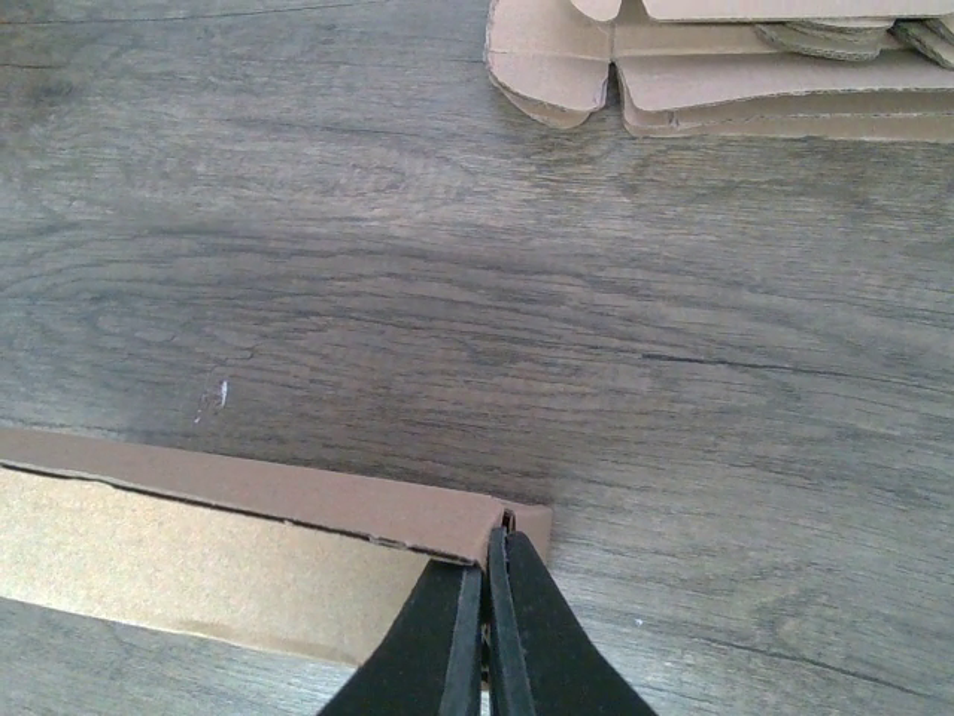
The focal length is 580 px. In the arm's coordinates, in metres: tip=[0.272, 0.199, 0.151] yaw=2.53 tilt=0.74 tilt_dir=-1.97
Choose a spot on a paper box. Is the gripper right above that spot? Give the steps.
Paper box: pixel (260, 555)
Spot straight below the gripper: (483, 568)
Error right in the picture ≈ -0.036 m
Error up in the picture ≈ 0.002 m
Picture right, in the arm's axes = (cos(yaw), sin(yaw)) = (cos(2.53), sin(2.53)) = (-0.819, 0.574)
Picture up, in the arm's axes = (-sin(yaw), cos(yaw)) = (-0.574, -0.819)
Move = error right × picture right + error up × picture up = -0.036 × (-0.819, 0.574) + 0.002 × (-0.574, -0.819) = (0.028, -0.022) m
Goal = tip + move = (0.272, 0.199) + (0.028, -0.022) = (0.300, 0.177) m
Distance to move = √(0.028² + (-0.022)²) = 0.036 m
Lined up (within 0.02 m)? 0.036 ≥ 0.02, so no
